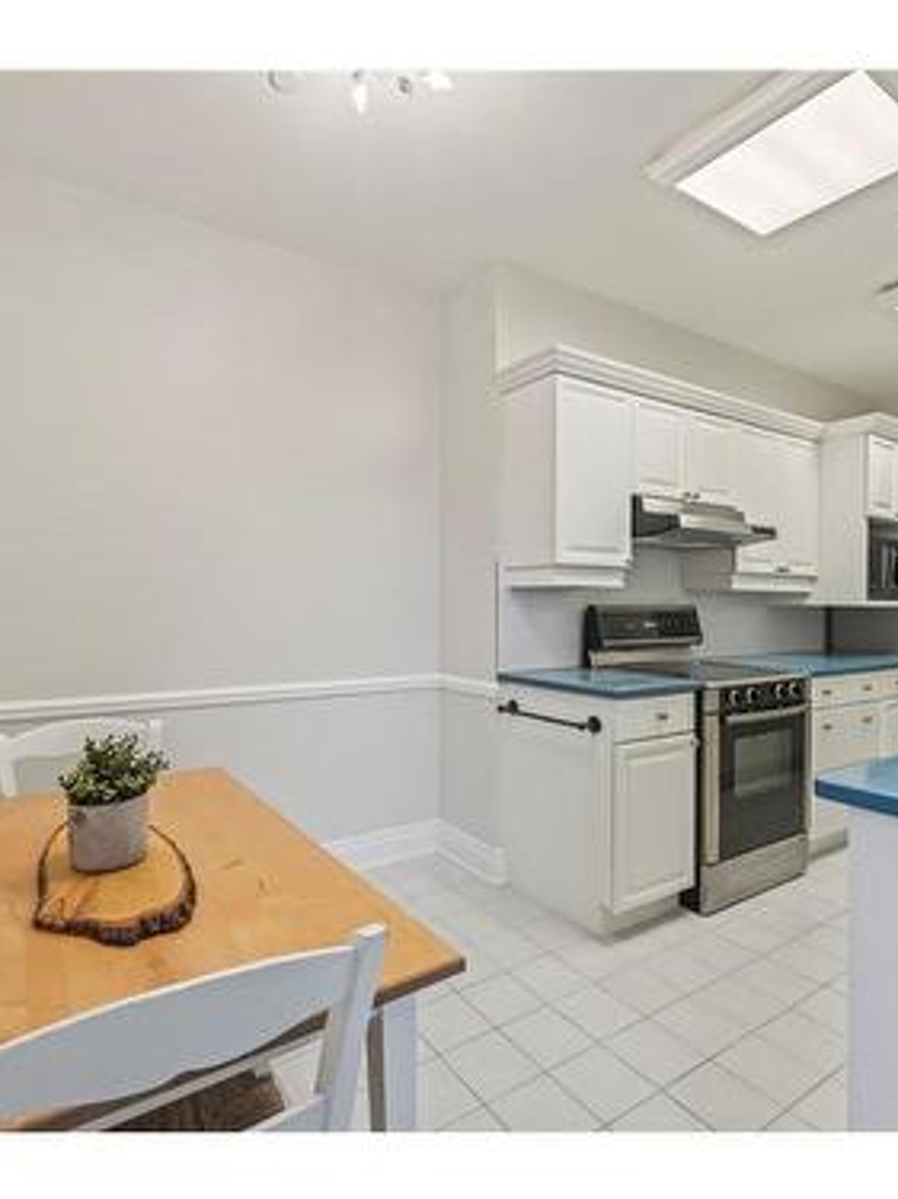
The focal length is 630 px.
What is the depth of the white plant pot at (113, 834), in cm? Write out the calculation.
Opposite edges: (67, 834), (149, 834)
True size: about 13.9 cm
Size in the image = 149 - 67 = 82 px
Distance from the camera = focal length * true size / size in the image = 630 * 13.9 / 82 = 106.8 cm
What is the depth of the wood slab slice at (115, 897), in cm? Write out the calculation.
Opposite edges: (34, 885), (199, 885)
True size: about 25.3 cm
Size in the image = 199 - 34 = 165 px
Distance from the camera = focal length * true size / size in the image = 630 * 25.3 / 165 = 96.6 cm
